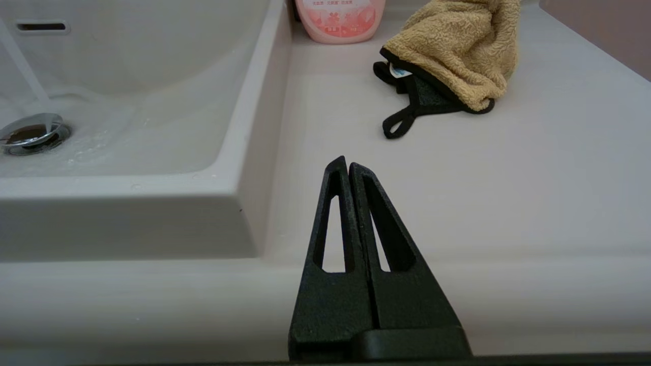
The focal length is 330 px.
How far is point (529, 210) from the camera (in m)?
0.23
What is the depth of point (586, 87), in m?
0.34
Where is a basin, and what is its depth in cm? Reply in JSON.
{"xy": [161, 70], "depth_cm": 40.3}
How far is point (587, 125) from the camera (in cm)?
29.3
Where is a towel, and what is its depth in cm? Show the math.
Pixel: (453, 47)
Edges: (384, 57), (517, 57)
Span in pixels = 517 - 384 = 133 px
True span ≈ 12.2 cm
Distance = focal length × true span / span in pixels = 330 × 12.2 / 133 = 30.3 cm
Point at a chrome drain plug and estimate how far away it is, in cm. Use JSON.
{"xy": [28, 139], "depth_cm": 36.4}
